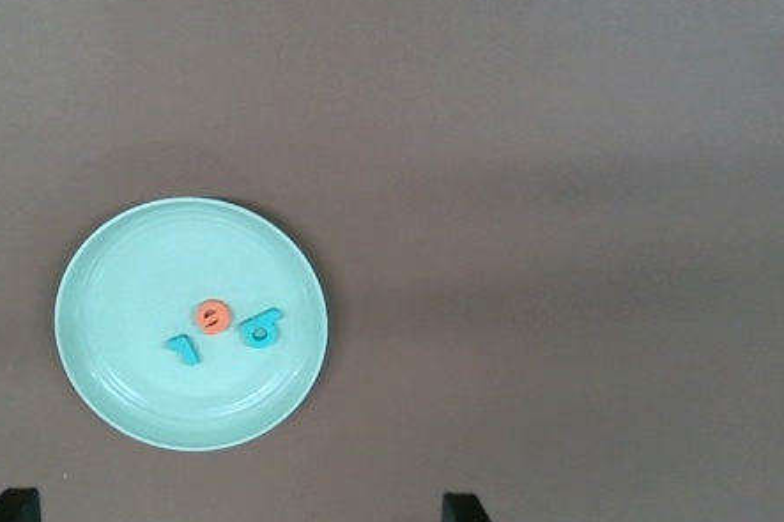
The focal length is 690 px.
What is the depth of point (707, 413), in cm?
56.4
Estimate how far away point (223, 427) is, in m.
0.539
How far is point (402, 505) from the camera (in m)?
0.580
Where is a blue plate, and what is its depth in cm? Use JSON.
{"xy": [192, 314], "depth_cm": 52.0}
